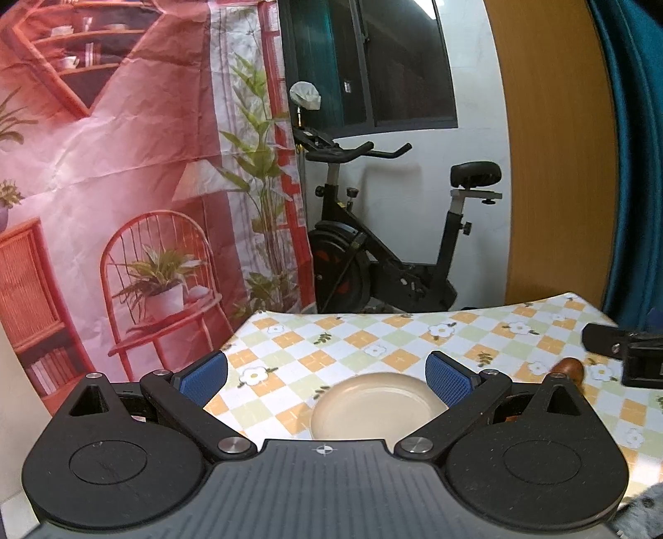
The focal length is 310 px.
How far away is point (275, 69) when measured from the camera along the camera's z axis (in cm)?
107.1

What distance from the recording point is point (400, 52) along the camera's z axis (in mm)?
1291

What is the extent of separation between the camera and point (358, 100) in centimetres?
156.6

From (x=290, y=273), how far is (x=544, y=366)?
1.063 metres

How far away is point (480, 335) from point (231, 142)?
99.3 cm

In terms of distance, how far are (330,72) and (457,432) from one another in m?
1.996

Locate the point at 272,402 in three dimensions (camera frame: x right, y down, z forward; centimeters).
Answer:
(-9.3, 21.2, 49.3)

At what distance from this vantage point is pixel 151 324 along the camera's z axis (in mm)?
881

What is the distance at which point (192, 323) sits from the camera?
1005 mm

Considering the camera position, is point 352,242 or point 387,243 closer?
point 352,242

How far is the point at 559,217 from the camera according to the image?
23.17 inches

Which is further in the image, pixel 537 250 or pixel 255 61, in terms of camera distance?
pixel 255 61

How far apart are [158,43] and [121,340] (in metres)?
0.960

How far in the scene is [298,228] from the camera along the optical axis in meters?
1.338

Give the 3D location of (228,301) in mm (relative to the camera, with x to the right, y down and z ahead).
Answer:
(-367, 87, 1122)

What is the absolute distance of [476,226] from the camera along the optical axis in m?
1.303

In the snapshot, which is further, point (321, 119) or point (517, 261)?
point (321, 119)
